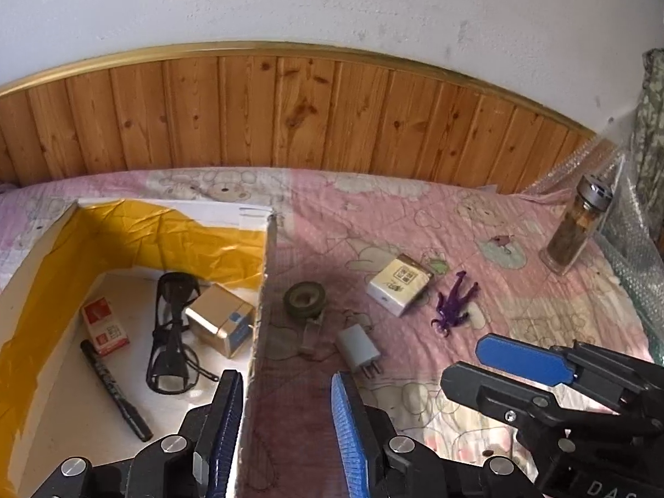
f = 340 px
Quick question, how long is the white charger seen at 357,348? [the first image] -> 5.1 centimetres
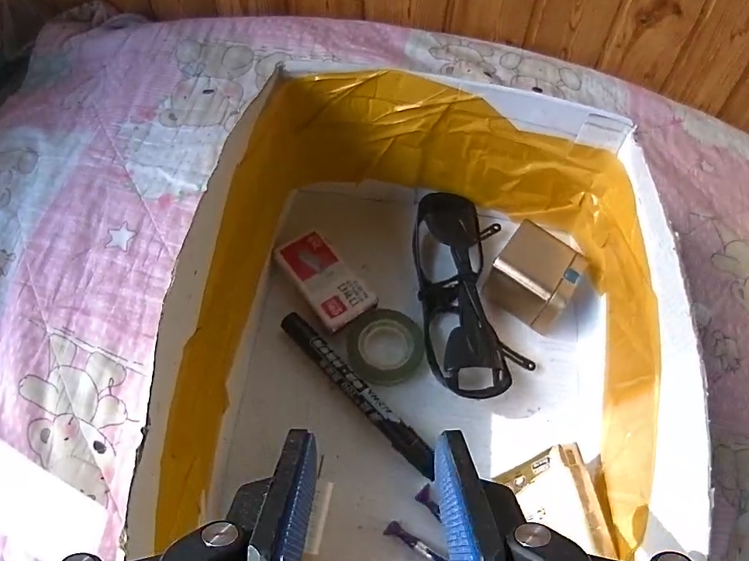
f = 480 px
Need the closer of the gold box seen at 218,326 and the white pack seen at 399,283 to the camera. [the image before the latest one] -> the gold box
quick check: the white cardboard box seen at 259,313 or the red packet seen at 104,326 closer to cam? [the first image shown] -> the white cardboard box
